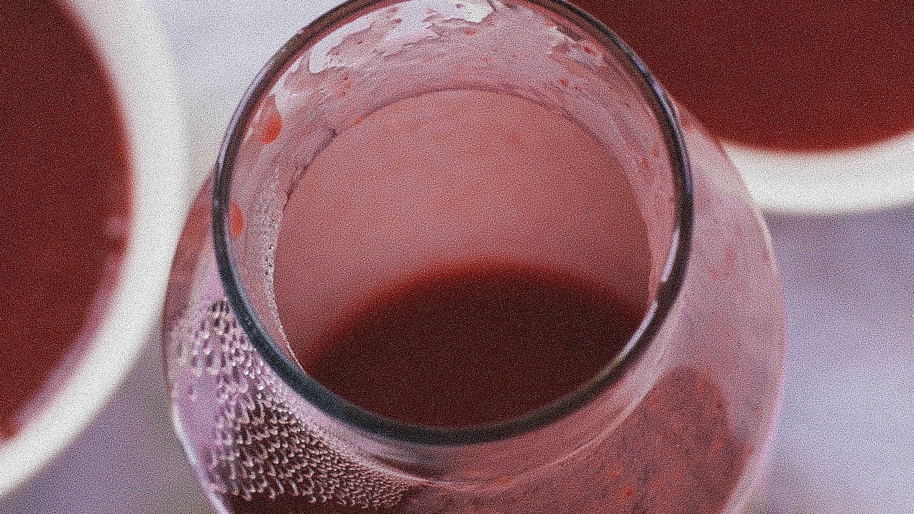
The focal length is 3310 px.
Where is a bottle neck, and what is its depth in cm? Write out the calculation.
Location: (453, 195)
Opposite edges: (217, 200), (689, 200)
Size in the image = 689 - 217 = 472 px
Physical size ≈ 6.6 cm
Distance = focal length * physical size / size in the image = 3310 * 6.6 / 472 = 46.3 cm
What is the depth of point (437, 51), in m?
0.460
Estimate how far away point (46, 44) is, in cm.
57.1
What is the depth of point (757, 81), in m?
0.558
